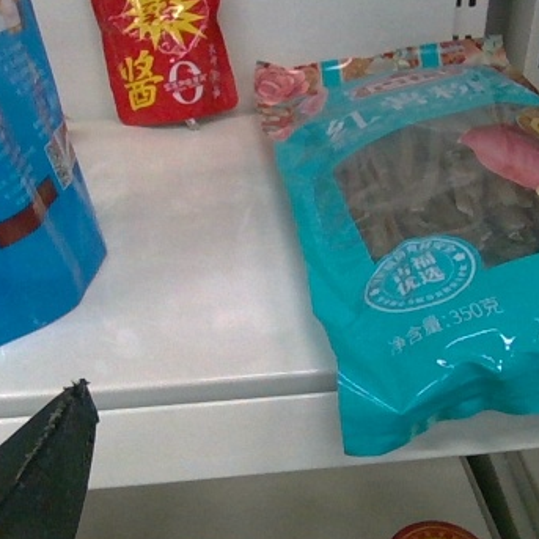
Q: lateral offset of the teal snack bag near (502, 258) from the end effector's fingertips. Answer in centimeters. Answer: right: 6.7 cm
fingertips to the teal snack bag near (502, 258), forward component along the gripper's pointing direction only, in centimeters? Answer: 12.1 cm
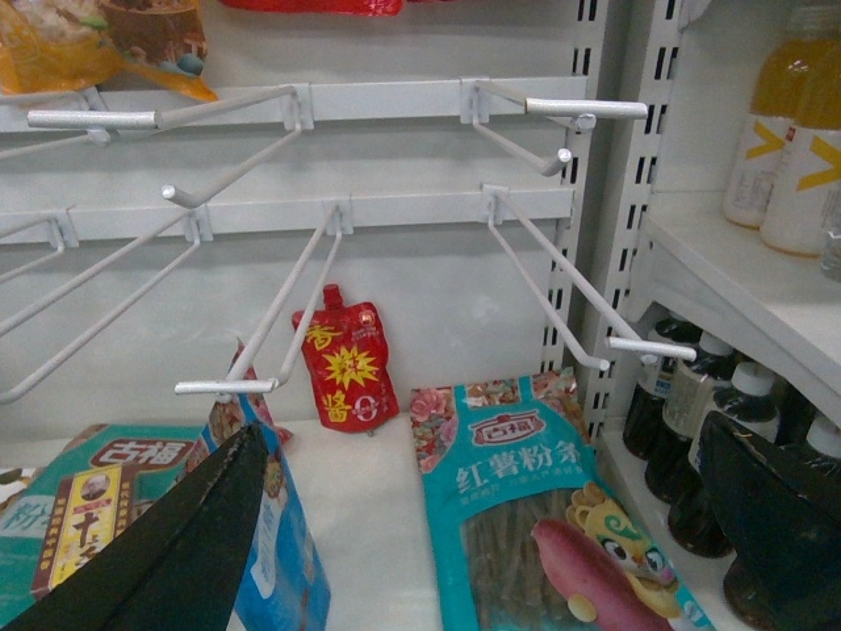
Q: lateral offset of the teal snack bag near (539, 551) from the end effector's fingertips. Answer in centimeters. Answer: right: 8.0 cm
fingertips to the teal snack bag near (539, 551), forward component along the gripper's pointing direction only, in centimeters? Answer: 19.8 cm
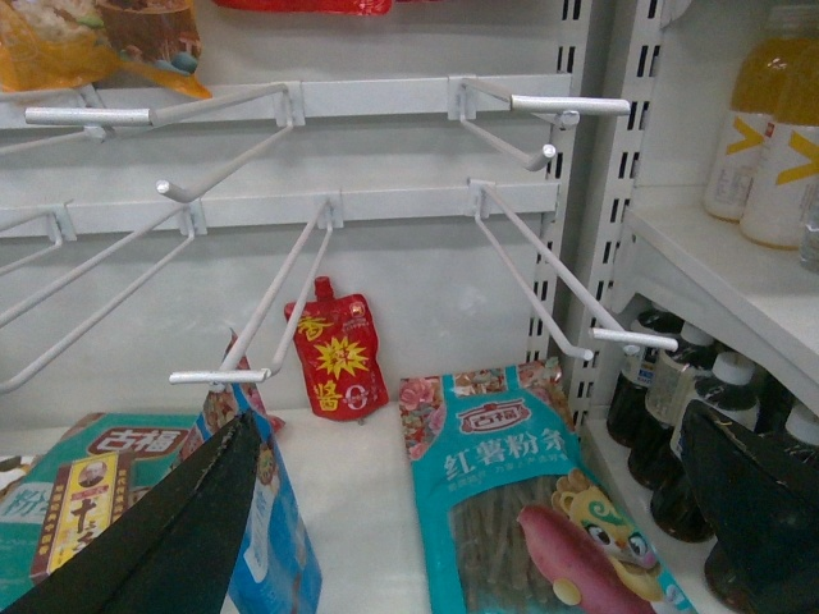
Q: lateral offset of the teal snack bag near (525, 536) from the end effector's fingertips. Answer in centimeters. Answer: right: 8.0 cm
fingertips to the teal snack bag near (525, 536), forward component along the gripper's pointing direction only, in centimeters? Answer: 19.7 cm
